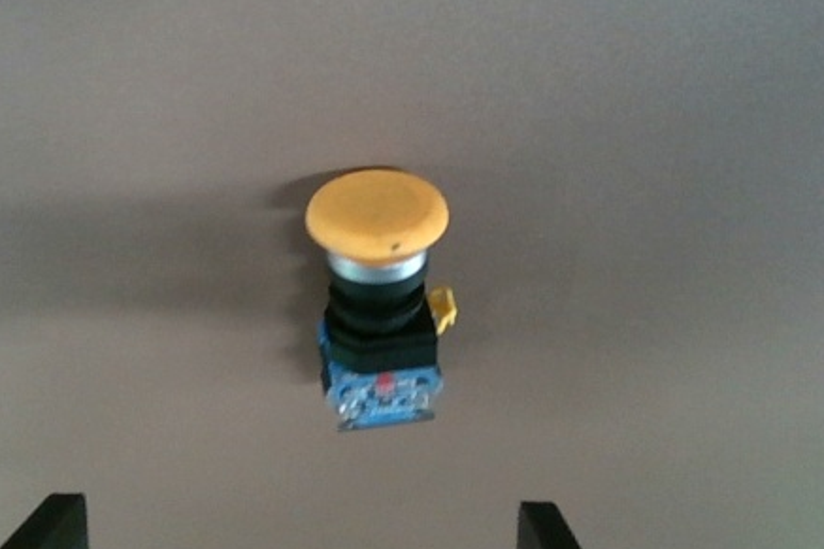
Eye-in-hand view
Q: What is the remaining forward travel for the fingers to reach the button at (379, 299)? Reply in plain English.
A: Roughly 4.2 centimetres ahead of the tips.
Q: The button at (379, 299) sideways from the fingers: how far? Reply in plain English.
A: Maybe 1.9 centimetres right.
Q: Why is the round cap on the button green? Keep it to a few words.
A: It isn't green; it's yellow-orange.
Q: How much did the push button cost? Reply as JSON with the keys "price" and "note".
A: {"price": null, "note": "The price can't be told from the photo."}
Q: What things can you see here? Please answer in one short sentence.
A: A push button with a round cap and a boxy base lies on a plain greyish surface, with two dark gripper tips at the bottom edge.
